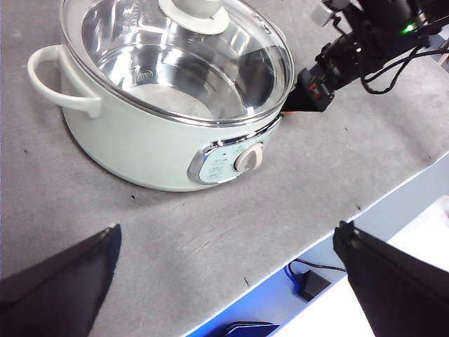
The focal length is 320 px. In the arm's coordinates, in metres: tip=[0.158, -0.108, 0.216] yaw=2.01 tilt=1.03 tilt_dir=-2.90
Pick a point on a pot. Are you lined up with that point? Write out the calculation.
Pot: pixel (177, 86)
Going straight down, the gripper lands at: (159, 329)
Error right in the picture ≈ -0.018 m, after correcting for the viewing angle (in raw pixels, the point is right of the landing spot)
Error up in the picture ≈ 0.311 m
Picture right, in the arm's axes = (cos(yaw), sin(yaw)) = (cos(2.01), sin(2.01)) = (-0.425, 0.905)
Picture up, in the arm's axes = (-sin(yaw), cos(yaw)) = (-0.905, -0.425)
Move = error right * picture right + error up * picture up = -0.018 * (-0.425, 0.905) + 0.311 * (-0.905, -0.425) = (-0.274, -0.148) m
Goal = tip + move = (0.158, -0.108) + (-0.274, -0.148) = (-0.116, -0.256) m
Distance to move = sqrt((-0.274)^2 + (-0.148)^2) = 0.311 m
Lined up (within 0.02 m)? 0.311 >= 0.02, so no
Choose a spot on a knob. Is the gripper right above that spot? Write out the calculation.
Knob: pixel (250, 158)
Going straight down, the gripper lands at: (159, 329)
Error right in the picture ≈ 0.062 m
Error up in the picture ≈ 0.149 m
Picture right, in the arm's axes = (cos(yaw), sin(yaw)) = (cos(2.01), sin(2.01)) = (-0.425, 0.905)
Picture up, in the arm's axes = (-sin(yaw), cos(yaw)) = (-0.905, -0.425)
Move = error right * picture right + error up * picture up = 0.062 * (-0.425, 0.905) + 0.149 * (-0.905, -0.425) = (-0.161, -0.007) m
Goal = tip + move = (0.158, -0.108) + (-0.161, -0.007) = (-0.003, -0.115) m
Distance to move = sqrt((-0.161)^2 + (-0.007)^2) = 0.161 m
Lined up (within 0.02 m)? 0.161 >= 0.02, so no
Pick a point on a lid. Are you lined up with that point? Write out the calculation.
Lid: pixel (228, 77)
Going straight down, the gripper lands at: (159, 329)
Error right in the picture ≈ 0.046 m
Error up in the picture ≈ 0.302 m
Picture right, in the arm's axes = (cos(yaw), sin(yaw)) = (cos(2.01), sin(2.01)) = (-0.425, 0.905)
Picture up, in the arm's axes = (-sin(yaw), cos(yaw)) = (-0.905, -0.425)
Move = error right * picture right + error up * picture up = 0.046 * (-0.425, 0.905) + 0.302 * (-0.905, -0.425) = (-0.293, -0.087) m
Goal = tip + move = (0.158, -0.108) + (-0.293, -0.087) = (-0.135, -0.195) m
Distance to move = sqrt((-0.293)^2 + (-0.087)^2) = 0.306 m
Lined up (within 0.02 m)? 0.306 >= 0.02, so no
